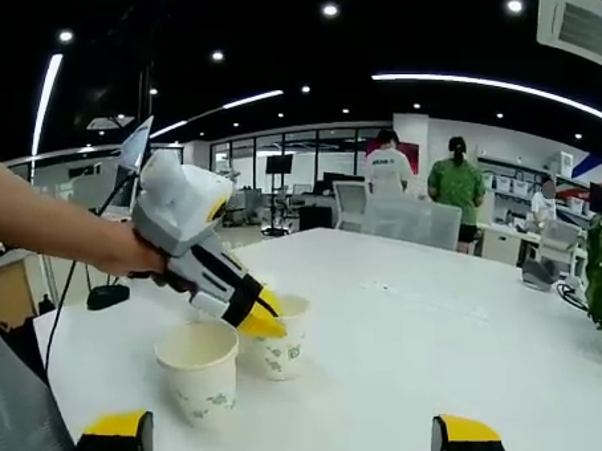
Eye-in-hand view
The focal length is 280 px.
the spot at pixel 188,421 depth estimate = 193 millimetres
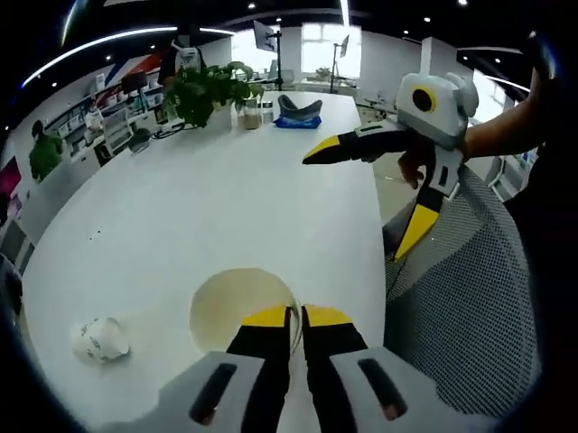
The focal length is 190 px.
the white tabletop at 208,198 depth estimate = 363 millimetres
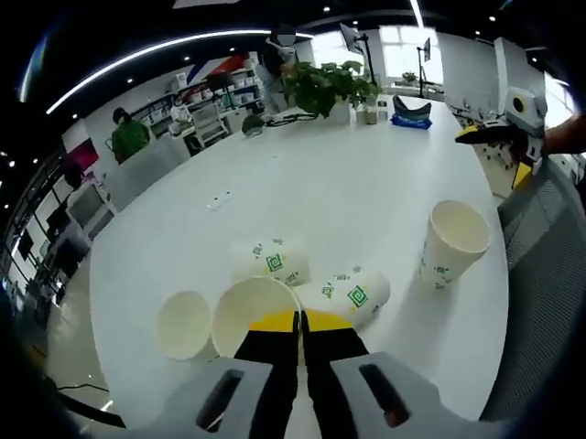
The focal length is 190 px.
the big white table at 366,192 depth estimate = 355 millimetres
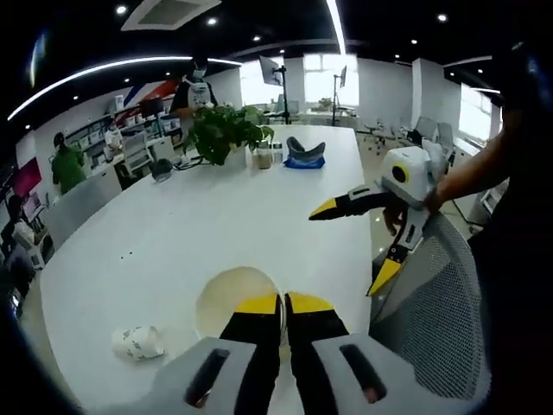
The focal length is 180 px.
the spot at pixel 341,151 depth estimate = 958 millimetres
